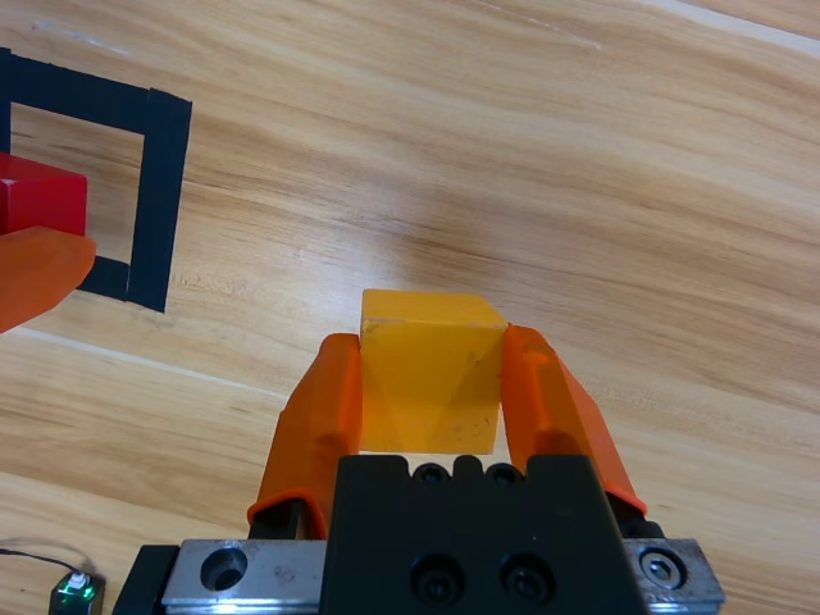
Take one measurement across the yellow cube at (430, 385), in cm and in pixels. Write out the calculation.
Real size ≈ 4.9 cm
Opposite edges: (428, 451), (435, 292)
Size in the image = sqrt((435 - 428)^2 + (451 - 292)^2) = 159 px
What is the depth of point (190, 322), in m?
0.254
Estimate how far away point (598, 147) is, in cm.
22.2
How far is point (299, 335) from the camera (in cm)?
25.3
